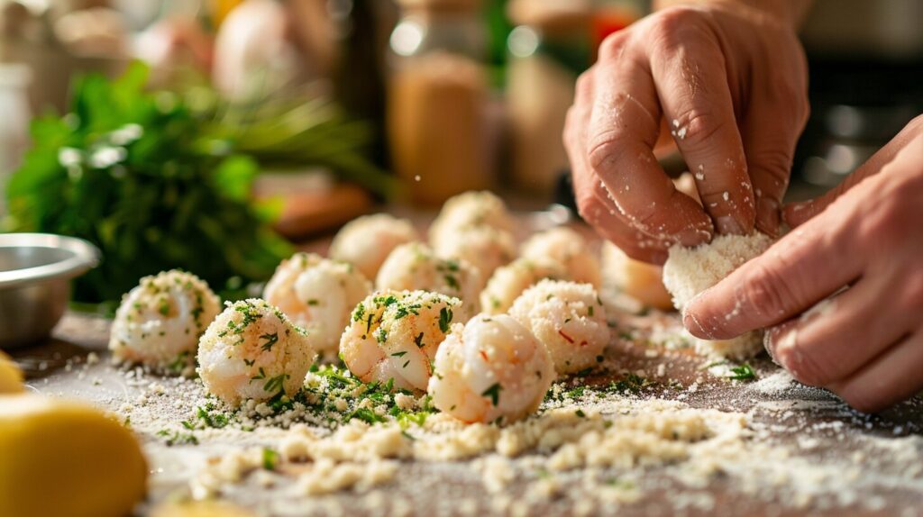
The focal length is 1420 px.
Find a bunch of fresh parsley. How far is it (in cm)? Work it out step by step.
Location: (161, 183)
Opposite edges: (6, 188), (386, 176)
Size in the image = sqrt((386 - 6)^2 + (188 - 176)^2) = 380 px
True size ≈ 18.1 cm
Depth = focal length * true size / size in the image = 1420 * 18.1 / 380 = 67.6 cm
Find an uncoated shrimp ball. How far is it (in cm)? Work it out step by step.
Location: (491, 370)
Opposite edges: (429, 383), (550, 359)
Size in the image = sqrt((550 - 429)^2 + (383 - 359)^2) = 123 px
True size ≈ 3.9 cm
Depth = focal length * true size / size in the image = 1420 * 3.9 / 123 = 45.0 cm
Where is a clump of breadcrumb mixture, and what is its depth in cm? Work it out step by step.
Location: (708, 274)
Opposite edges: (708, 243), (724, 357)
Size in the image = sqrt((724 - 708)^2 + (357 - 243)^2) = 115 px
True size ≈ 4.1 cm
Depth = focal length * true size / size in the image = 1420 * 4.1 / 115 = 50.6 cm
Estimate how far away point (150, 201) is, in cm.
66.1
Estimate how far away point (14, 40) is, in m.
0.817
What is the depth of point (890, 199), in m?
0.425
